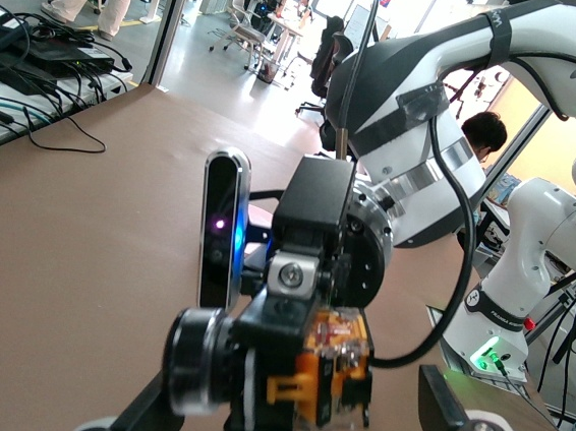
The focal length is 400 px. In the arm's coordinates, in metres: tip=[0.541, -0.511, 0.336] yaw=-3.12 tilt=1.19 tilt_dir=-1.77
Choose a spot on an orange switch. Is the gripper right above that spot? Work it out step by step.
Orange switch: pixel (324, 367)
Going straight down, the gripper lands at: (303, 374)
Offset right in the image ≈ -0.001 m
Offset up in the image ≈ -0.012 m
Image right, in the arm's axes = (cos(yaw), sin(yaw)) = (cos(-3.12), sin(-3.12)) = (-1.000, -0.022)
Image up, in the arm's axes = (-sin(yaw), cos(yaw)) = (0.022, -1.000)
Move = offset right * image right + offset up * image up = -0.001 * (-1.000, -0.022) + (-0.012) * (0.022, -1.000) = (0.001, 0.012) m
New position = tip + move = (0.541, -0.511) + (0.001, 0.012) = (0.542, -0.499) m
Length of the move = sqrt(0.001^2 + 0.012^2) = 0.012 m
Lined up (within 0.02 m)? 0.012 < 0.02, so yes
